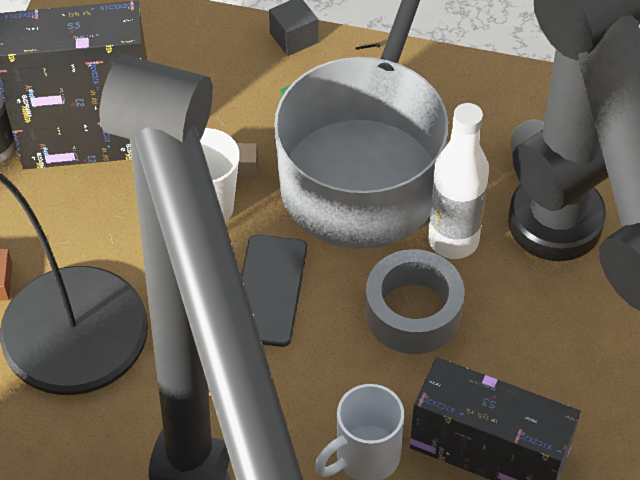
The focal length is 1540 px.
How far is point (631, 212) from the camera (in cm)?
148.5
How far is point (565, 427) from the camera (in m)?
1.568
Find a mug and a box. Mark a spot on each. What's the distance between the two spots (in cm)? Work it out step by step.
Mug: at (370, 423), depth: about 167.3 cm
Box: at (490, 425), depth: about 157.0 cm
Offset across the image: about 11.9 cm
Depth offset = 167.3 - 157.0 = 10.3 cm
Straight-line distance = sqrt(offset across the image^2 + depth offset^2) = sqrt(11.9^2 + 10.3^2) = 15.7 cm
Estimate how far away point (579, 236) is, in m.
1.780
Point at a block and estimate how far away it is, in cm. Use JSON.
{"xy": [293, 26], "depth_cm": 195.1}
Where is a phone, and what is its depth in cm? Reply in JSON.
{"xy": [274, 285], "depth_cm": 177.6}
